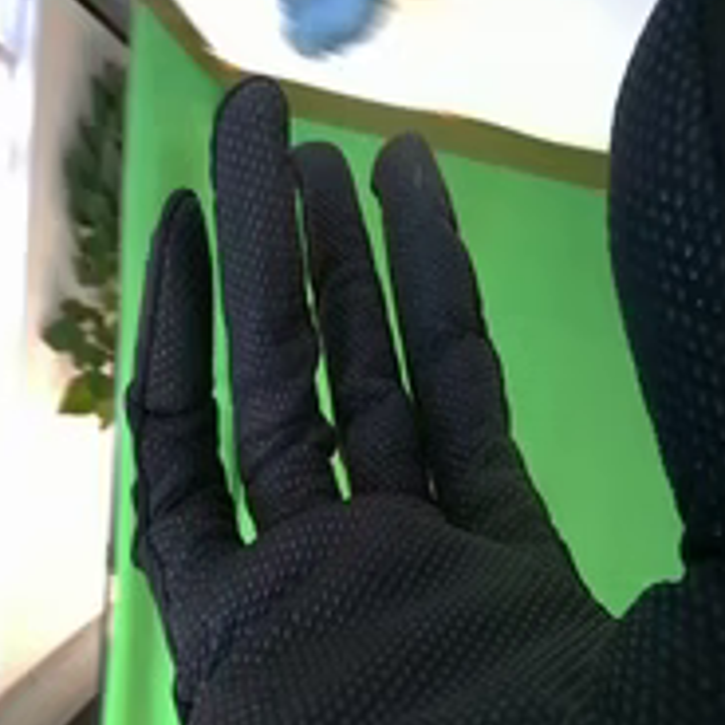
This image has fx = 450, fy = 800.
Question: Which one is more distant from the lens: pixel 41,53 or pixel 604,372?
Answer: That's pixel 41,53.

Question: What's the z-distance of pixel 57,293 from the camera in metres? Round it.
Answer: Depth: 2.9 m.

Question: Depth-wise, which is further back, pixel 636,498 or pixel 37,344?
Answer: Pixel 37,344.

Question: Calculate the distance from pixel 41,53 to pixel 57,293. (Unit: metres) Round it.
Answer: ~0.8 m

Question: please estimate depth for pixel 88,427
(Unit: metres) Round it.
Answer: Depth: 3.2 m.

